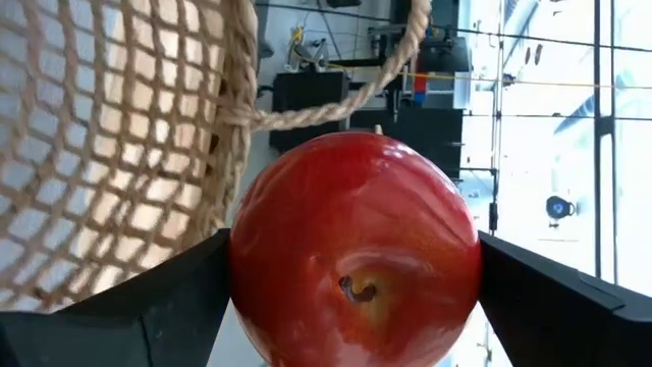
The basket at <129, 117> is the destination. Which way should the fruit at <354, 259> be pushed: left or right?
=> left
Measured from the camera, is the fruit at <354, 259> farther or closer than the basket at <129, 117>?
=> closer
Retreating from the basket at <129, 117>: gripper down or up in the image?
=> down
